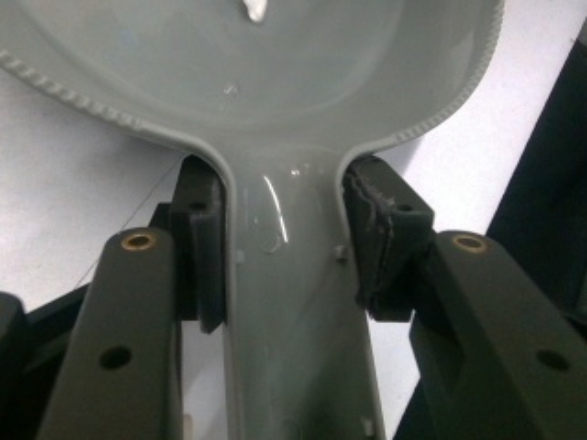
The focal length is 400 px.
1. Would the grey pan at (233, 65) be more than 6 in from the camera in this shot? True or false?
False.
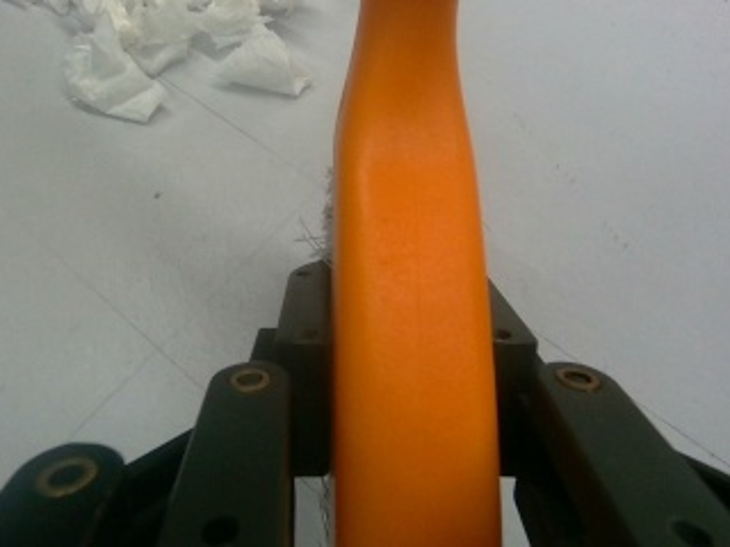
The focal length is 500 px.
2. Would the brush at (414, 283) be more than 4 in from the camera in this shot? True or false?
False.
